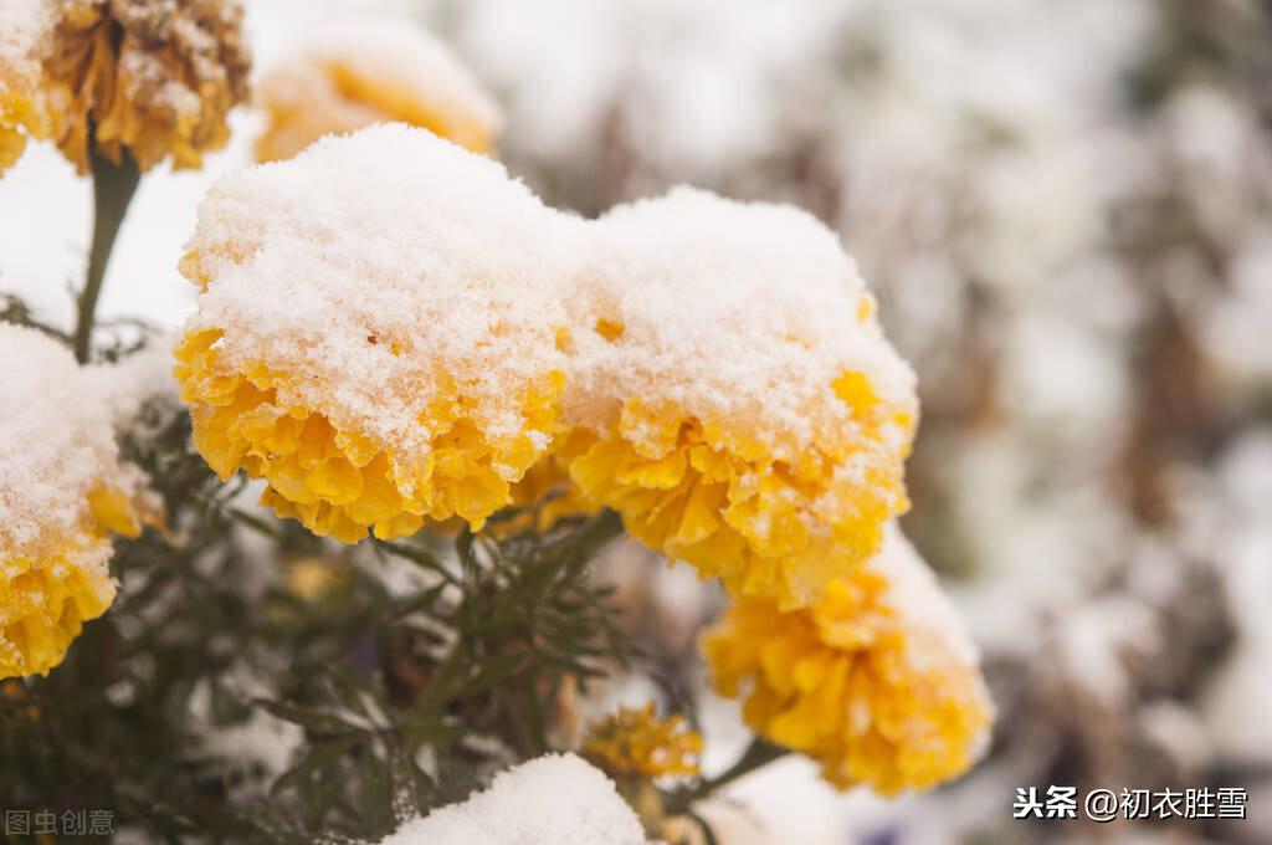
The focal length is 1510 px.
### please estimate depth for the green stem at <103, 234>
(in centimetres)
27.1 centimetres

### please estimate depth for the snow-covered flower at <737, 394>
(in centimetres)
23.6 centimetres

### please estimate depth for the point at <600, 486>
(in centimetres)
23.5 centimetres

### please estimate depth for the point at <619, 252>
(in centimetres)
24.8 centimetres

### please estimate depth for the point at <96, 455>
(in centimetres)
24.2 centimetres

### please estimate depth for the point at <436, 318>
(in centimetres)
21.5 centimetres

